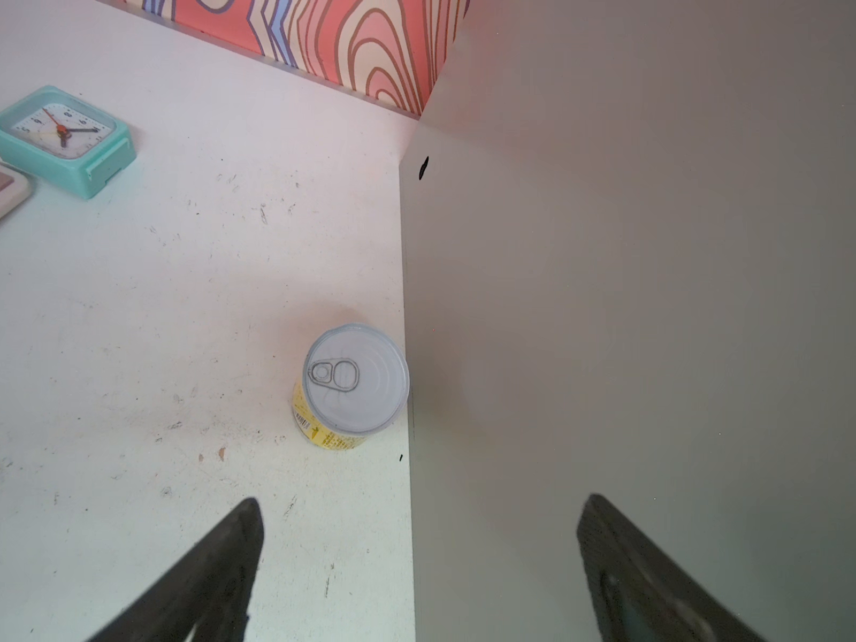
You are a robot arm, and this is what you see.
Operator: How far is the short yellow-labelled tin at <354, 383> displaced sideways from the gripper fingers?
Options: 4.2 cm right | 4.2 cm left
Robot: 4.2 cm left
Operator: How far in front of the tool tip does the short yellow-labelled tin at <354, 383> sit along the gripper's axis, ignoring sideways offset?
Options: 3.2 cm | 5.2 cm | 13.7 cm | 8.5 cm
Robot: 13.7 cm
